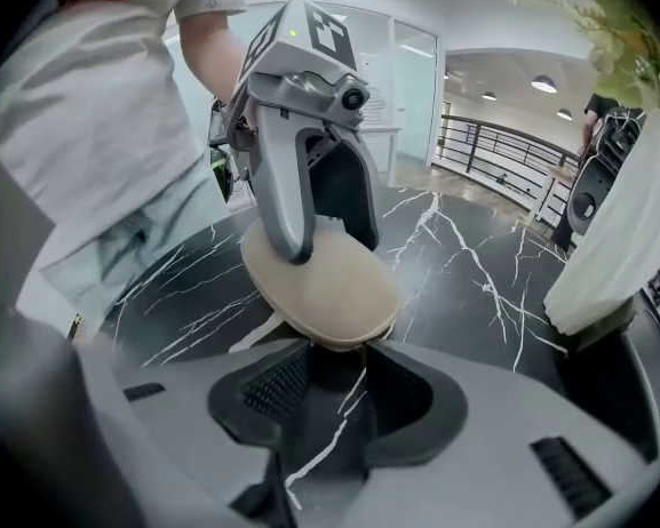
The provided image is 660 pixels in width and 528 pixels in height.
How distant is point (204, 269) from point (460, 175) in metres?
3.46

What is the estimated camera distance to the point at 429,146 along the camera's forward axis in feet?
8.13

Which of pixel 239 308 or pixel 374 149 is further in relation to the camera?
pixel 374 149

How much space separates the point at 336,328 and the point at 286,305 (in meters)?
0.03

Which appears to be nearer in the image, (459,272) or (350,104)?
(350,104)

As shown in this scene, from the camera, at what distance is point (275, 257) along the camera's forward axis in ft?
0.37

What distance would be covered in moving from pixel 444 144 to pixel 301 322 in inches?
152.63

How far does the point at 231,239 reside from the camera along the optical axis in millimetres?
240

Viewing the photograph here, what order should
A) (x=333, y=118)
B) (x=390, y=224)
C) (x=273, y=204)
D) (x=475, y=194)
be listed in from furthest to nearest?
(x=475, y=194)
(x=390, y=224)
(x=333, y=118)
(x=273, y=204)

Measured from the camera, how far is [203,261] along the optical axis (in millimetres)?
211

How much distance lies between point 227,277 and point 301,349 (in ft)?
0.45

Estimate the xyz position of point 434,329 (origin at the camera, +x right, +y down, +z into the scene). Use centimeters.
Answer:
(8.3, 5.4, 12.1)

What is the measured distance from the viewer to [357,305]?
97 mm

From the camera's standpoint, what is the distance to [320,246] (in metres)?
0.11

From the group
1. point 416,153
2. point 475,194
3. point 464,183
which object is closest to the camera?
point 475,194

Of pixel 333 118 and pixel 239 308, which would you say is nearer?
pixel 333 118

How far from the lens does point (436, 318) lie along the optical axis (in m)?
0.13

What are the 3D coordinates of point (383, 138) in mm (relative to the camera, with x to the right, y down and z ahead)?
(483, -1153, 1318)

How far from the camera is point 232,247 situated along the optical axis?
225mm

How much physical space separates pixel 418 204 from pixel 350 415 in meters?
0.30

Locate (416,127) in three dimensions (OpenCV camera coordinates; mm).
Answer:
(1457, -2333, 2236)

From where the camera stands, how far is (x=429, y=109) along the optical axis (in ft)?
6.59

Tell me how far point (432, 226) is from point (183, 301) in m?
0.33
